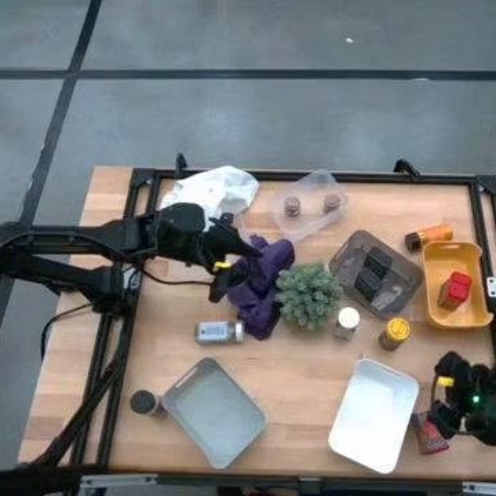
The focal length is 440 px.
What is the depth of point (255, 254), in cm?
89.2
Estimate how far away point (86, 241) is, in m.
0.74
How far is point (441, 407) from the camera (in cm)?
76.7
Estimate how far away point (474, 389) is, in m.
0.76
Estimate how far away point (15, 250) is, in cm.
69.3
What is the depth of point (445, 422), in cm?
75.4
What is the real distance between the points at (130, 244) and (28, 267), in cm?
20.5
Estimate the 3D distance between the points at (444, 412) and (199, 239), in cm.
53.7
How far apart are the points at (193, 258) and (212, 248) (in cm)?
5.0
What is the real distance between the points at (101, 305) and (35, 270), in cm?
16.3
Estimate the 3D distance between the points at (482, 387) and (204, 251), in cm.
54.2
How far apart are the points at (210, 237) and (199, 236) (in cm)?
2.4
